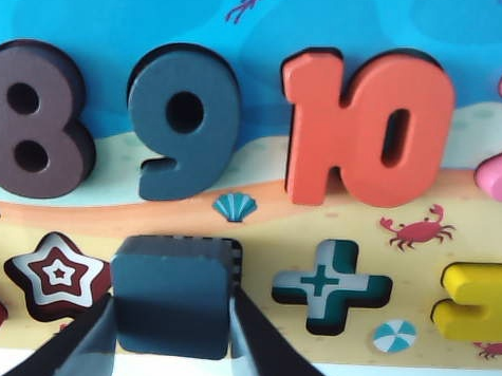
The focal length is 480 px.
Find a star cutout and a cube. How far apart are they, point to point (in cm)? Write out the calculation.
Star cutout: at (58, 274), depth: about 15.4 cm
Cube: at (174, 298), depth: about 12.0 cm
Difference across the image: about 3.9 cm
Depth difference = 15.4 - 12.0 = 3.4 cm
Distance = sqrt(difference across the image^2 + depth difference^2) = sqrt(3.9^2 + 3.4^2) = 5.2 cm
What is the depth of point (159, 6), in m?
0.114
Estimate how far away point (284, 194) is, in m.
0.133
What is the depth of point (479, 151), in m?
0.125
